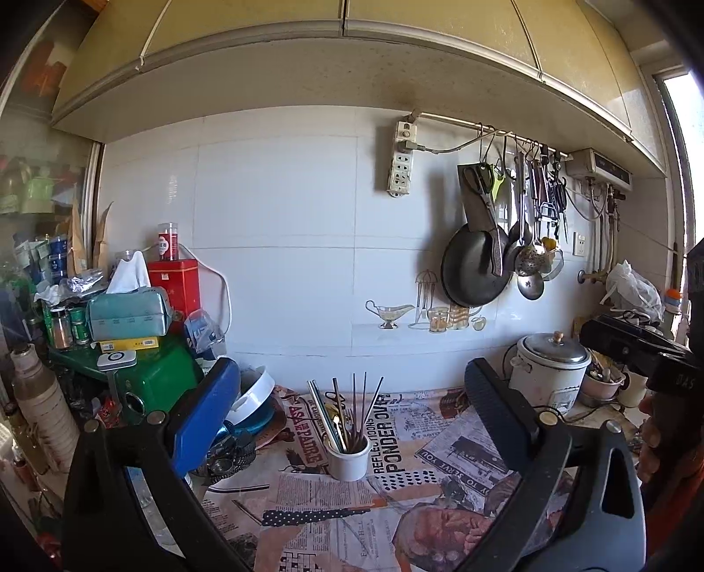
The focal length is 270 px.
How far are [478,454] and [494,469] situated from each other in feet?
0.214

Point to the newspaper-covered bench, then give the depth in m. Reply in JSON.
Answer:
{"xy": [440, 440], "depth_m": 0.594}

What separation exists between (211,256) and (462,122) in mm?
765

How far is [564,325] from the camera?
2.615ft

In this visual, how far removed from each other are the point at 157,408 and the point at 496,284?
2.845ft

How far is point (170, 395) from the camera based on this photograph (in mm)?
448

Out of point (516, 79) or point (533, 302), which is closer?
point (516, 79)

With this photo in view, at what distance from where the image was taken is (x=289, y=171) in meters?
0.642

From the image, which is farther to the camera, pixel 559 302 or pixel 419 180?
pixel 559 302

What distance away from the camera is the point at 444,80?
0.440m

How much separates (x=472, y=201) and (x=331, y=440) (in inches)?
25.48

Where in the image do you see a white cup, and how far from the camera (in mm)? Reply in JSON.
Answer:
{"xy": [350, 460], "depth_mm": 447}

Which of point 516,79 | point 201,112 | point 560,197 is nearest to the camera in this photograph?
point 516,79

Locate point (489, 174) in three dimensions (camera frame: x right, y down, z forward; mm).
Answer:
(352, -280, 591)

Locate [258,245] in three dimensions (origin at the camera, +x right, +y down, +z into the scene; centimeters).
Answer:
(-24.4, -9.7, 66.8)

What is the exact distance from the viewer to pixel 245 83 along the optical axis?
457 mm

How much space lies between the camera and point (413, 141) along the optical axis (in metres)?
0.609

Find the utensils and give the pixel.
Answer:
[353,422]

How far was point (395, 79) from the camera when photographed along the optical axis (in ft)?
1.535

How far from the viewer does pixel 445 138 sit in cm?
64.9
